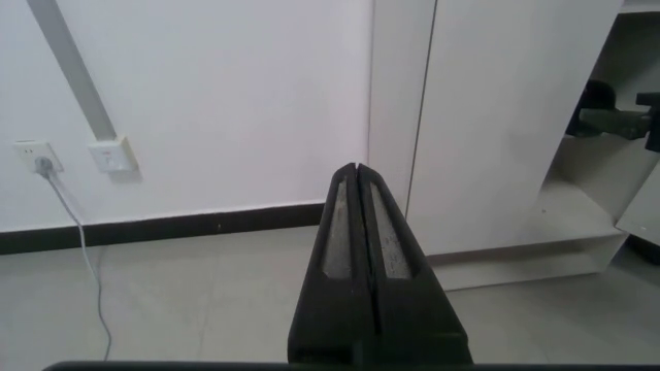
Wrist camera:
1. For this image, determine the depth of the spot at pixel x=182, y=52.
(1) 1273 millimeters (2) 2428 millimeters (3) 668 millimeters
(3) 668 millimeters
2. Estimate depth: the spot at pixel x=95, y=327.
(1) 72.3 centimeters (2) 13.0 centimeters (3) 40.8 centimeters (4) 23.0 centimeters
(1) 72.3 centimeters
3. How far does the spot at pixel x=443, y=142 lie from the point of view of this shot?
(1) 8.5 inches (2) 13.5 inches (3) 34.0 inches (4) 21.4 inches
(4) 21.4 inches
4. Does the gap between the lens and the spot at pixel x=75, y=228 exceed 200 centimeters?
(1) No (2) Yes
(1) No
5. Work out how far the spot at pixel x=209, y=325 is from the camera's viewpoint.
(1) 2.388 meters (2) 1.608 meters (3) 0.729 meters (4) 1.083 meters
(3) 0.729 meters
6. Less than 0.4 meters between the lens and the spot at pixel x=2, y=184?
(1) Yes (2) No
(2) No
